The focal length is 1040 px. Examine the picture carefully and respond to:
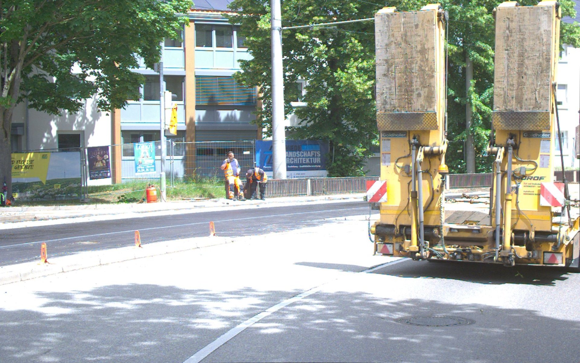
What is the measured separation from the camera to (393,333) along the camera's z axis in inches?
368

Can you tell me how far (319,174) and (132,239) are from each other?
23794 mm

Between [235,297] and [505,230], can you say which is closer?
[235,297]

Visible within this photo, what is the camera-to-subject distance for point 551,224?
12.3 m

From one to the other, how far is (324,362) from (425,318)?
2677 mm

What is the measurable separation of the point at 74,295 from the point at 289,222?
1280 cm

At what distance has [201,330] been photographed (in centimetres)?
938

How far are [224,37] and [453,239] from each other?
1504 inches

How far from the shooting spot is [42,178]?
37715mm

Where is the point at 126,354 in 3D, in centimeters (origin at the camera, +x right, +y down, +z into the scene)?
(-127, 138, 813)

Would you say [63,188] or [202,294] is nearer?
[202,294]

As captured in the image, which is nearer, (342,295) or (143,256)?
(342,295)

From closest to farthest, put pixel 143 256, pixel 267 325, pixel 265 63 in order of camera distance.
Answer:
pixel 267 325 < pixel 143 256 < pixel 265 63

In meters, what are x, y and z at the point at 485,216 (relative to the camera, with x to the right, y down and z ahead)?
(2.60, 0.50, 13.64)

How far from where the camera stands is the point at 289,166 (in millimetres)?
35821

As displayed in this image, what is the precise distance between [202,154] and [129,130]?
371 cm

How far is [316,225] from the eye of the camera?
23.2m

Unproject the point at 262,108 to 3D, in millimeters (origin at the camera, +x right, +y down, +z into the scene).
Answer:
(-1252, -3367, 50857)

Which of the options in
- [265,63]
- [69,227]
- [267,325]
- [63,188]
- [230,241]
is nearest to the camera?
[267,325]

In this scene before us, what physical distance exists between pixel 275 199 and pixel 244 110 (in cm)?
1699

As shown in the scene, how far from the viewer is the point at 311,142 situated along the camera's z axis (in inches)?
1672

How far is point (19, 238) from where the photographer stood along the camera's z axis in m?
19.6

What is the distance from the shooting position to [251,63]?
41945mm
